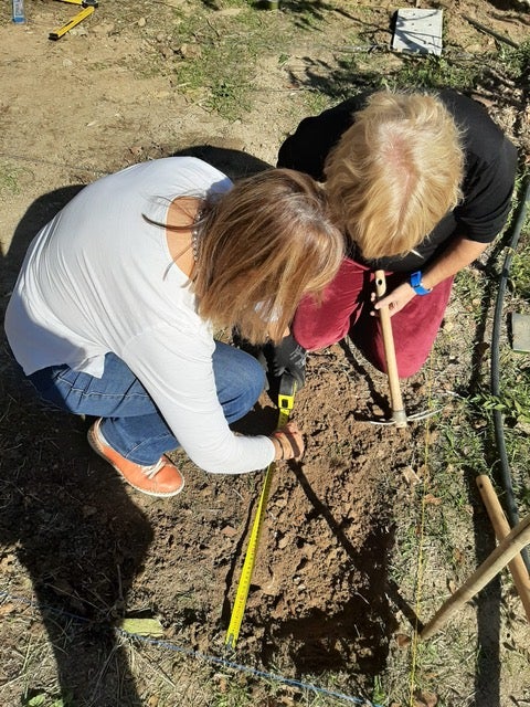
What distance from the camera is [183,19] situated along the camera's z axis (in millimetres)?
5125

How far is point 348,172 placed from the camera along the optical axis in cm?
183

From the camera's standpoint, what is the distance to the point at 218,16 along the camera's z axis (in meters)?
5.20

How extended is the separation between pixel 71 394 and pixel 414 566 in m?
1.61

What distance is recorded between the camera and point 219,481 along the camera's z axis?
108 inches

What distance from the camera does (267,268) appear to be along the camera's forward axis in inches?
56.6

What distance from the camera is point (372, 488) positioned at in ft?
8.96

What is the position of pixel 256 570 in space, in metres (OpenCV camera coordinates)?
(-0.04, 0.95, 2.50)

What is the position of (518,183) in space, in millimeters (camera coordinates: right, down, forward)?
(1739, -1163, 3930)

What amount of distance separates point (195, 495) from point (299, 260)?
1.59 meters

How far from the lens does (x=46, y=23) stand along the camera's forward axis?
194 inches

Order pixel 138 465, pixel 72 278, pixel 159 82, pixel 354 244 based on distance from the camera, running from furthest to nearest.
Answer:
pixel 159 82, pixel 138 465, pixel 354 244, pixel 72 278

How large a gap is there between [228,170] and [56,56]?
196 cm

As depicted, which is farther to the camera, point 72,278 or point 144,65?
point 144,65

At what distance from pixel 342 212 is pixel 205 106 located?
3.18m

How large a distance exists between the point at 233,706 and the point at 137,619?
0.49 m

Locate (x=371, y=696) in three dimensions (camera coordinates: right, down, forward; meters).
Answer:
(0.40, 1.29, 2.16)

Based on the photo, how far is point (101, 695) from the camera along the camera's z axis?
2111mm

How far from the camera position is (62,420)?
281 cm

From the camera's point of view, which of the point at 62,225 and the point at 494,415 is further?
the point at 494,415

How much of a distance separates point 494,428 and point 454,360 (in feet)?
1.53

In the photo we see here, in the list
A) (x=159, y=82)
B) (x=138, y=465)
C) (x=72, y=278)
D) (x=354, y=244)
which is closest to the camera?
(x=72, y=278)

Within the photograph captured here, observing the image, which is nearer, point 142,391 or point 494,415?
point 142,391
